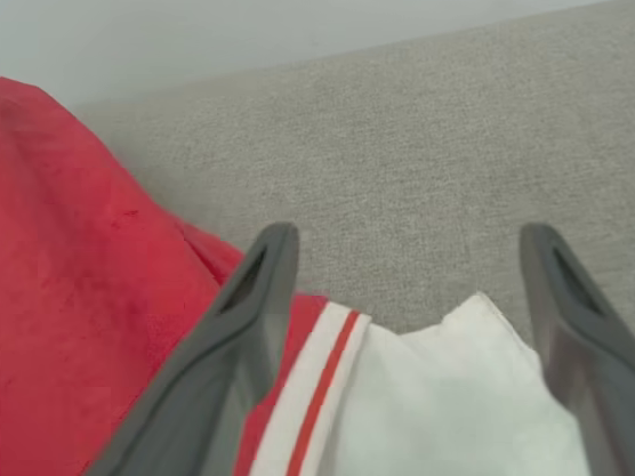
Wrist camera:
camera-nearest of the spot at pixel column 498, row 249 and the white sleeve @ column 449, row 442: white sleeve @ column 449, row 442
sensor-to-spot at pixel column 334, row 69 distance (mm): 384
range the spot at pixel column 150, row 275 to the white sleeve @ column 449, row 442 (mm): 127
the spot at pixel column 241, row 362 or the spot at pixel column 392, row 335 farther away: spot at pixel column 392, row 335
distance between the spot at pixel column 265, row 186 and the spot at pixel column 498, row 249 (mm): 126
